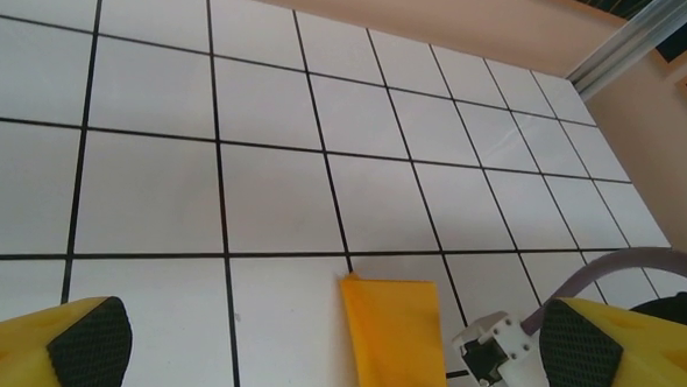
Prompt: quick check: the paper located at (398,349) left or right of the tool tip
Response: right

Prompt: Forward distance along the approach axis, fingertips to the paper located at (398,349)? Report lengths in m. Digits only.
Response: 0.174

